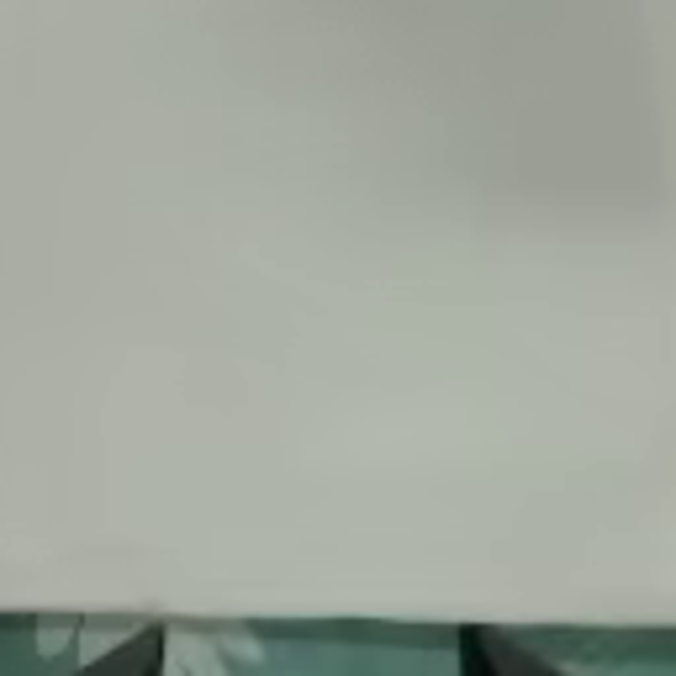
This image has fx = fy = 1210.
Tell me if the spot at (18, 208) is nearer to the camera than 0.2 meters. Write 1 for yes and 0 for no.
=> 0
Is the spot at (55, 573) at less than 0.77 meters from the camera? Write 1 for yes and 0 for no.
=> 1
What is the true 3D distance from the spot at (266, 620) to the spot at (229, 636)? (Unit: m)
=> 0.015
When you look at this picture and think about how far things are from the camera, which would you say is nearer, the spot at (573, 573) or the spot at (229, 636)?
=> spot at (573, 573)
